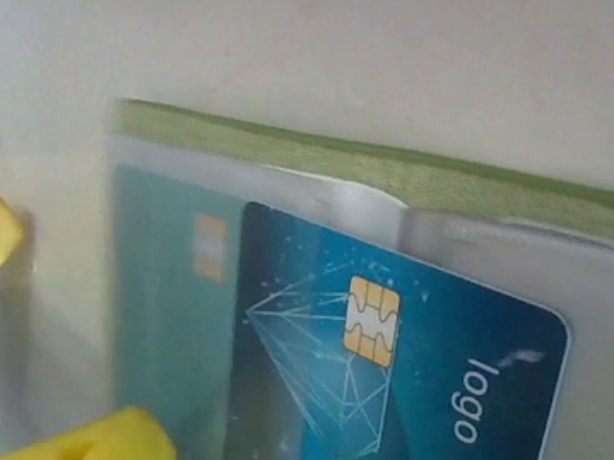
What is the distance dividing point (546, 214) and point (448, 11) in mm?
30

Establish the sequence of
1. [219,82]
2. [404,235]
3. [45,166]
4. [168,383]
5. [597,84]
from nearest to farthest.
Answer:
[597,84]
[404,235]
[219,82]
[168,383]
[45,166]

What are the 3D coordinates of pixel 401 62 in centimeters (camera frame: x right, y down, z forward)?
(1.3, -2.3, 9.5)

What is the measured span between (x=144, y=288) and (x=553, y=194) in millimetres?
99

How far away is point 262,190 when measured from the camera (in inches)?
4.68

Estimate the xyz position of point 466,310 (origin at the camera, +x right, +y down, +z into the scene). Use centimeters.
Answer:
(2.1, 1.1, 8.9)

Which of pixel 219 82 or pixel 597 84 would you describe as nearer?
pixel 597 84

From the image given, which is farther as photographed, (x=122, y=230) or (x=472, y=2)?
(x=122, y=230)

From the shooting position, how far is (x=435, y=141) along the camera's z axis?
9.2 centimetres

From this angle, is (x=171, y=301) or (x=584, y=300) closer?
(x=584, y=300)

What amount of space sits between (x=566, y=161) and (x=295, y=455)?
0.235 ft

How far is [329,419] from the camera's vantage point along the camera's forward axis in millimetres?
111

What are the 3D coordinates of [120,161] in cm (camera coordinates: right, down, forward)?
(-4.0, -1.5, 15.4)

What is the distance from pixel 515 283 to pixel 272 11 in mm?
60

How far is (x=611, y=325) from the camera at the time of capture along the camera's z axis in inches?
2.94

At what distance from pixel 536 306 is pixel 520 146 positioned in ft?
0.066

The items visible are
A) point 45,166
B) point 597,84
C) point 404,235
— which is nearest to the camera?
point 597,84

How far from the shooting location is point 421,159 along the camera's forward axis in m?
0.093

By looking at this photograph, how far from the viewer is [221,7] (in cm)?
12.3

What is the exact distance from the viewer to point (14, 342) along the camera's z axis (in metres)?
0.214

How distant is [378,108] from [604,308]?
4.3 centimetres

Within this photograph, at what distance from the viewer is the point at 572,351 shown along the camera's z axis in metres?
0.079

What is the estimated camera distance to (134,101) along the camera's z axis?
0.482ft
